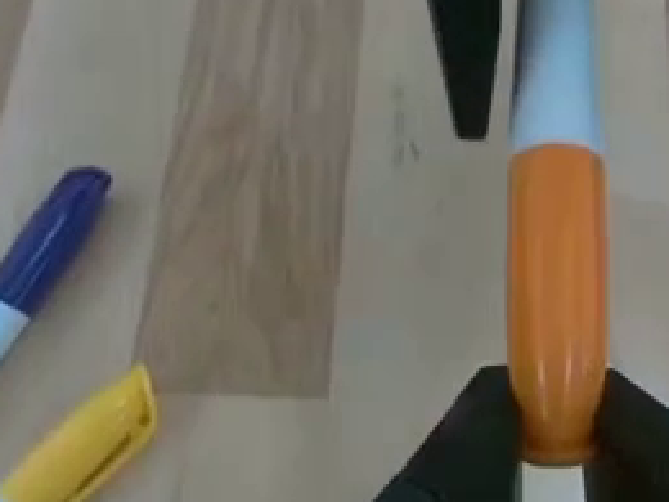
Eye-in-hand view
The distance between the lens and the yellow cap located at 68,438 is 18.8 cm.
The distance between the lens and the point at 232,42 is 23.5 cm.
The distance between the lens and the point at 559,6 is 11.0 cm.
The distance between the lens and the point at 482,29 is 10.3 cm.
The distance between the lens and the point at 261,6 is 23.9 cm.
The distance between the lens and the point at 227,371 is 20.3 cm.
